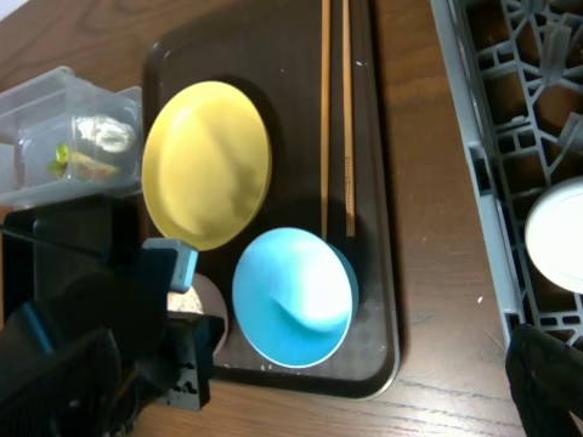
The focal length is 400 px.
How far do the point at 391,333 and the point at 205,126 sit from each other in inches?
11.70

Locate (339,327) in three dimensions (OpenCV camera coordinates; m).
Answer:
(0.043, 0.097, 0.351)

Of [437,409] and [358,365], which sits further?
[358,365]

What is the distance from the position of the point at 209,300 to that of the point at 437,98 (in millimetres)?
305

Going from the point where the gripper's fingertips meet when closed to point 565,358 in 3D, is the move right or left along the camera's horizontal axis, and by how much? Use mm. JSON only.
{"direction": "right", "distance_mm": 50}

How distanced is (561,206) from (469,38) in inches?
6.06

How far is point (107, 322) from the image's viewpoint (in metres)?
0.207

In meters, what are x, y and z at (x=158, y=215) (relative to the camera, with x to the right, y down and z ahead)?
(-0.156, -0.004, 0.469)

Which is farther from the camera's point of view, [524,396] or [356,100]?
[356,100]

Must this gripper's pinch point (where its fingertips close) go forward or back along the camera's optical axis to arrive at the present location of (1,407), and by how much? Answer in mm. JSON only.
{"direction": "back", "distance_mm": 32}

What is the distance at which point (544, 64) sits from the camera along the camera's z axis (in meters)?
0.250

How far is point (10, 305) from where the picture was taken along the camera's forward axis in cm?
60.8

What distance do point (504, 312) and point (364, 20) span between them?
0.912 ft

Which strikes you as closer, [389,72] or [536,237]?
[536,237]

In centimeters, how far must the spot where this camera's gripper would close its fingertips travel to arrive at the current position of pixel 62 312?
15.1

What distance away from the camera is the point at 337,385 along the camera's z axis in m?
0.359

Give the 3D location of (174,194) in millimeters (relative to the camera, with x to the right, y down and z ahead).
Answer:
(-139, -28, 474)

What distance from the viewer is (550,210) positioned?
0.634 ft

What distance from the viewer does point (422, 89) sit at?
330 mm

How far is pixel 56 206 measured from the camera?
56.6cm

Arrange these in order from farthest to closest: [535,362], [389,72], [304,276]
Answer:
[304,276] → [389,72] → [535,362]

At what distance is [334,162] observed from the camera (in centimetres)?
36.7

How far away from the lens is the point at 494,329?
29.7 centimetres

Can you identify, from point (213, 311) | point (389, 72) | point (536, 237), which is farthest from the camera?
point (213, 311)

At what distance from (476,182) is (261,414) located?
32.1 centimetres

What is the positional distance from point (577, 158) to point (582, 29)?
8.6 centimetres

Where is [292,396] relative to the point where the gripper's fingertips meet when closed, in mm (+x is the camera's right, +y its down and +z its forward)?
(-2, 141, 293)
